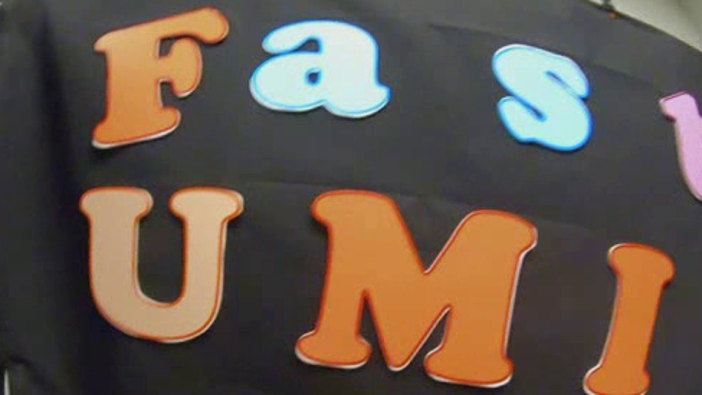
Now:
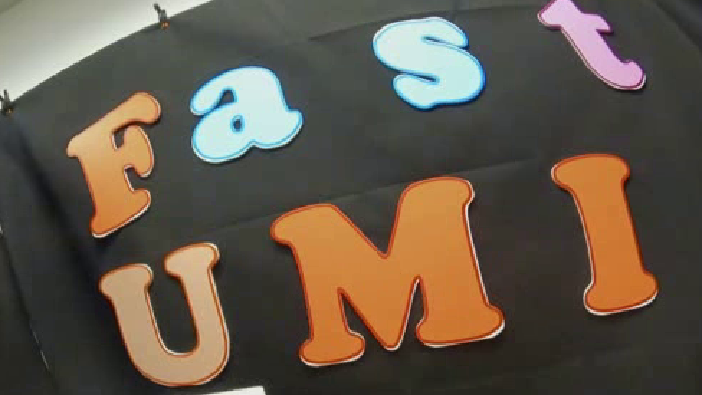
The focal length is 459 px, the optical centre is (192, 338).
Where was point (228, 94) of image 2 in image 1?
[312, 43]
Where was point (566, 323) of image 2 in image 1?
[559, 394]
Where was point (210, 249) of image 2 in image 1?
[234, 200]
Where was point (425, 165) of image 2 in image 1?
[497, 196]
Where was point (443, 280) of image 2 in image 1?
[472, 317]
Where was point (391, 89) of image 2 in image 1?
[494, 107]
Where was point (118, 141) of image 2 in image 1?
[163, 50]
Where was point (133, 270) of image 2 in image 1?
[129, 195]
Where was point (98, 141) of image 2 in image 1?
[138, 44]
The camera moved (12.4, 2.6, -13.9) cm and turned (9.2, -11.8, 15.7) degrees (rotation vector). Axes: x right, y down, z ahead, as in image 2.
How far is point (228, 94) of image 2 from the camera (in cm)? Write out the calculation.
Match in image 1: (312, 43)
Lens distortion: too large to triangulate
Depth by eye: about 83.3 cm
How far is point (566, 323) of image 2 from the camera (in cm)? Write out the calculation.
Match in image 1: (559, 394)
Lens distortion: too large to triangulate
Depth by eye: about 56.5 cm
